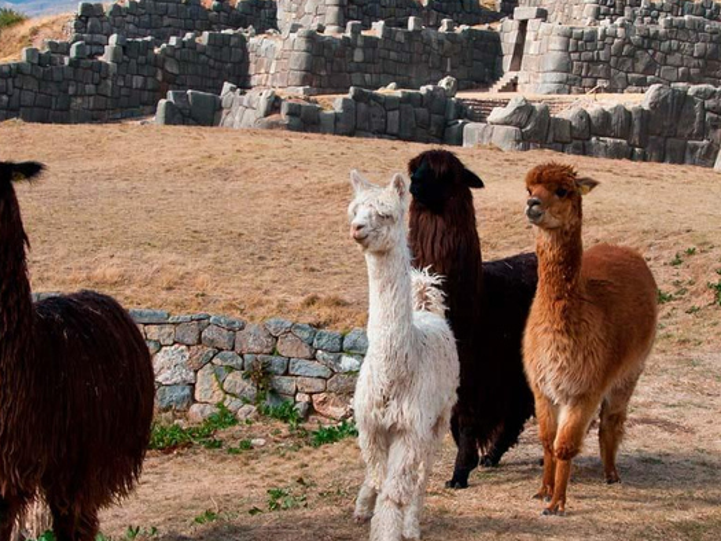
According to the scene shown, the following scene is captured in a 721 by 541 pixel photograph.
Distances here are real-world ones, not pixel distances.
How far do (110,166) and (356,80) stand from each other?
1031 centimetres

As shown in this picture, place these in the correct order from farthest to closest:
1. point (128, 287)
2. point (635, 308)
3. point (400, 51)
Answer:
point (400, 51)
point (128, 287)
point (635, 308)

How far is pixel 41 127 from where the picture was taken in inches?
864

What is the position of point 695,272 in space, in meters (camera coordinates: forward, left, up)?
(13.17, -3.49, -0.02)

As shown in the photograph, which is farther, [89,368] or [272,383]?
[272,383]

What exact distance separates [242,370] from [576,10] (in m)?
24.8

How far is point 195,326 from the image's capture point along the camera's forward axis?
10660mm

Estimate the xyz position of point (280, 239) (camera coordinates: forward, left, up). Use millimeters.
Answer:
(15176, 941, 366)

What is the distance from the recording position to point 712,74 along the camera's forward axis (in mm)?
28877

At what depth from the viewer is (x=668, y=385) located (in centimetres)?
966

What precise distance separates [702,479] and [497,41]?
25.3 metres

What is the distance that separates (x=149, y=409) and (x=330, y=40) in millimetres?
21851

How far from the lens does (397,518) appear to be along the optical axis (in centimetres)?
564

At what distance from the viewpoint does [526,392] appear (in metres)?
7.74

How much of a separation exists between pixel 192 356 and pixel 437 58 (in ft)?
68.8

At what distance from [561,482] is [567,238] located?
1.26 m

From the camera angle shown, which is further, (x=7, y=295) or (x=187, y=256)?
(x=187, y=256)

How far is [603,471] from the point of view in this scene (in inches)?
296

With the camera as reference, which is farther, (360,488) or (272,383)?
(272,383)

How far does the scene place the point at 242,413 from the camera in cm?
1020

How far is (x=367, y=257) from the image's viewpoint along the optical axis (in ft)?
19.1

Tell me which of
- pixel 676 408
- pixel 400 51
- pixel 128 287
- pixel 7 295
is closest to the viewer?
pixel 7 295

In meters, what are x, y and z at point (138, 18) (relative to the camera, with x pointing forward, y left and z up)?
(33.73, 5.82, 6.60)
